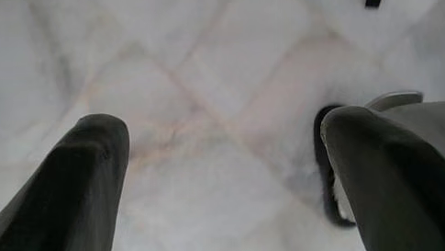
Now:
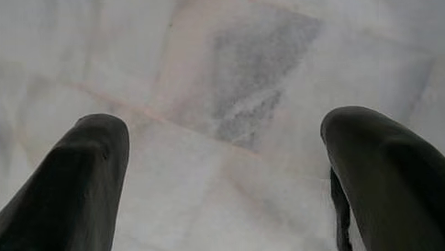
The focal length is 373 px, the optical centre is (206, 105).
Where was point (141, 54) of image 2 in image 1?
[247, 70]
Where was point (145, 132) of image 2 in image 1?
[217, 146]
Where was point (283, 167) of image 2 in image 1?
[338, 243]
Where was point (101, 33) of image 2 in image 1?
[216, 32]
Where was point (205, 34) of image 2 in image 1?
[318, 80]
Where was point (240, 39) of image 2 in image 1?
[352, 100]
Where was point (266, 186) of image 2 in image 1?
out of view
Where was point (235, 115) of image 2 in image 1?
[313, 170]
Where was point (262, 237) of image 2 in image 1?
out of view
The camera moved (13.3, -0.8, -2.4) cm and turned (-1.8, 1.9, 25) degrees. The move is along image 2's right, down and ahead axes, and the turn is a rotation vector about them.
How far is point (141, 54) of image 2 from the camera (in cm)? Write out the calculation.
Match in image 1: (247, 70)
Lens distortion: small
Corrected for the turn = (247, 70) rotated by (1.8, -1.9, -25) degrees = (214, 47)
Disparity in x = 214 - 141 = 73 px
Pixels from centre = 214 - 206 = 8 px
Depth = (focal length × move right - pixels from centre × move ahead) / disparity = (373 × 13.3 - 8 × (-2.4)) / 73 = (4960.9 - (-19.2)) / 73 = 4980.1 / 73 = 68.2 cm
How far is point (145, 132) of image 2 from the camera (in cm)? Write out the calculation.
Match in image 1: (217, 146)
Lens distortion: small
Corrected for the turn = (217, 146) rotated by (1.8, -1.9, -25) degrees = (219, 129)
Disparity in x = 219 - 145 = 74 px
Pixels from centre = 219 - 206 = 13 px
Depth = (focal length × move right - pixels from centre × move ahead) / disparity = (373 × 13.3 - 13 × (-2.4)) / 74 = (4960.9 - (-31.2)) / 74 = 4992.1 / 74 = 67.5 cm
